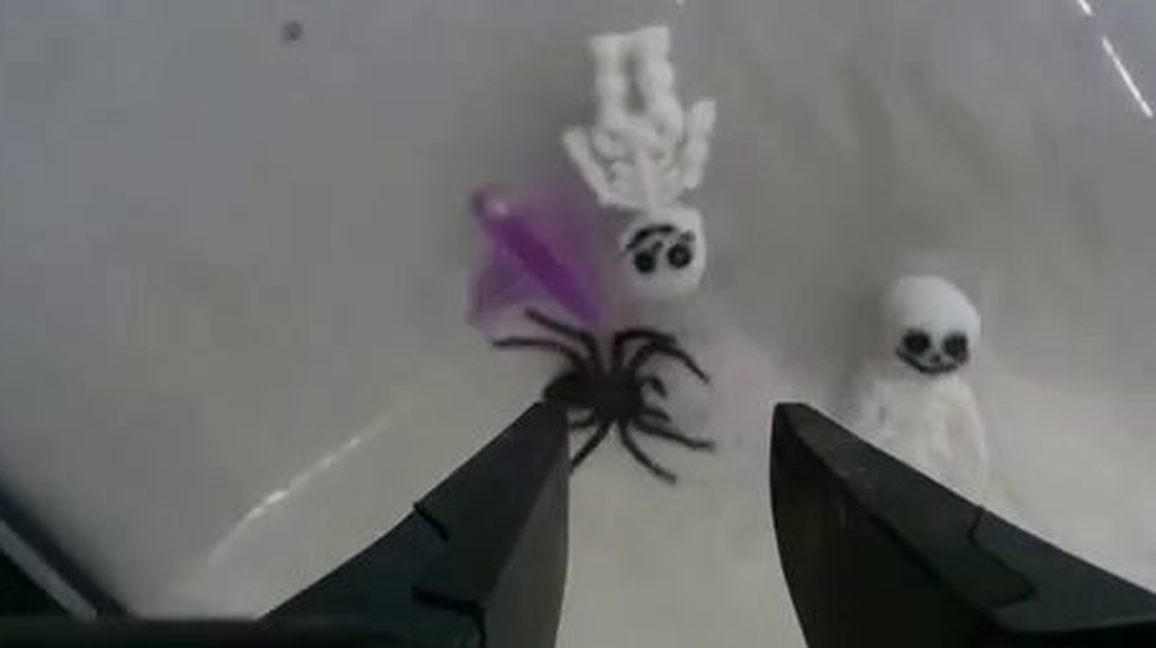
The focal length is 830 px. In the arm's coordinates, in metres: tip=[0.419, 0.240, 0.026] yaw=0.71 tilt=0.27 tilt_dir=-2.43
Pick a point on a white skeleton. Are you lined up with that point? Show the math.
White skeleton: at (641, 146)
Going straight down, the gripper lands at: (713, 394)
Gap right in the image ≈ -0.011 m
Gap up in the image ≈ 0.038 m
Image right, in the arm's axes = (cos(yaw), sin(yaw)) = (cos(0.71), sin(0.71)) = (0.758, 0.652)
Image up, in the arm's axes = (-sin(yaw), cos(yaw)) = (-0.652, 0.758)
Move = gap right · image right + gap up · image up = -0.011 · (0.758, 0.652) + 0.038 · (-0.652, 0.758) = (-0.033, 0.022) m
New position = tip + move = (0.419, 0.240) + (-0.033, 0.022) = (0.386, 0.262) m
Distance to move = √((-0.033)² + 0.022²) = 0.040 m
Lined up (within 0.02 m)? 0.040 ≥ 0.02, so no
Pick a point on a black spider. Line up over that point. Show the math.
Black spider: at (613, 387)
Going straight down, the gripper lands at: (713, 394)
Gap right in the image ≈ -0.016 m
Gap up in the image ≈ 0.000 m
Image right, in the arm's axes = (cos(yaw), sin(yaw)) = (cos(0.71), sin(0.71)) = (0.758, 0.652)
Image up, in the arm's axes = (-sin(yaw), cos(yaw)) = (-0.652, 0.758)
Move = gap right · image right + gap up · image up = -0.016 · (0.758, 0.652) + 0.000 · (-0.652, 0.758) = (-0.012, -0.010) m
New position = tip + move = (0.419, 0.240) + (-0.012, -0.010) = (0.407, 0.230) m
Distance to move = √((-0.012)² + (-0.010)²) = 0.016 m
Already lined up (within 0.02 m)? 0.016 < 0.02, so yes
